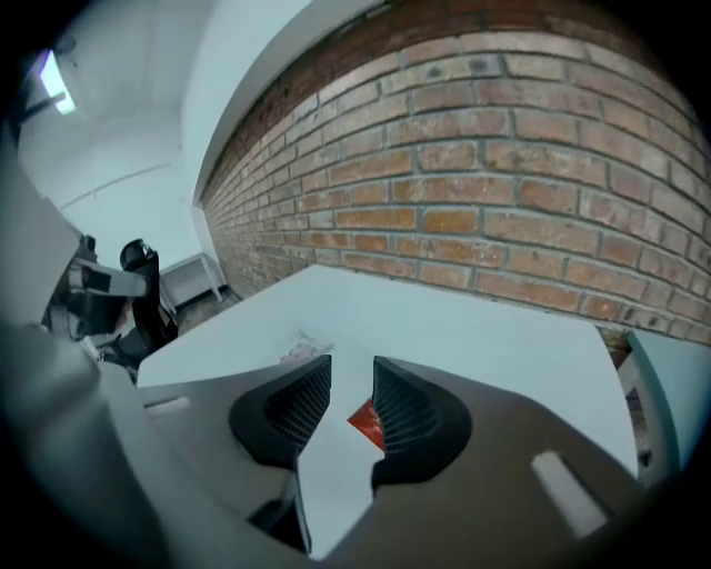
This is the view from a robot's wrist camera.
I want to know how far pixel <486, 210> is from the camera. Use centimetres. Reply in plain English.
Relative to the camera, pixel <486, 210> sits at a depth of 23.9 centimetres.
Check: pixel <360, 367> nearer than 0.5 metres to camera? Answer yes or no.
Yes
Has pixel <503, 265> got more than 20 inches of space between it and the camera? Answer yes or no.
No
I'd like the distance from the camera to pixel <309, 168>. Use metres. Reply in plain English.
In this image, the depth of pixel <309, 168> is roughly 0.431 metres.
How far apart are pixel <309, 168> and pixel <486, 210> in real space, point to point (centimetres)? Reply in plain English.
Taking depth into account, pixel <309, 168> and pixel <486, 210> are 46.5 centimetres apart.
